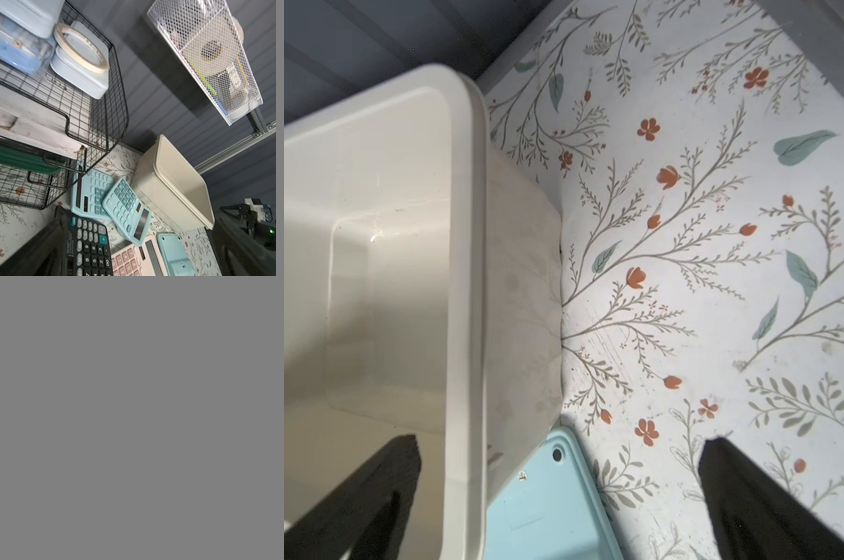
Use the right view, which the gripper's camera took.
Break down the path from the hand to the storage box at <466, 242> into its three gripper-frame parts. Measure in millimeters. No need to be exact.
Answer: left: 40 mm / up: 41 mm / forward: 58 mm
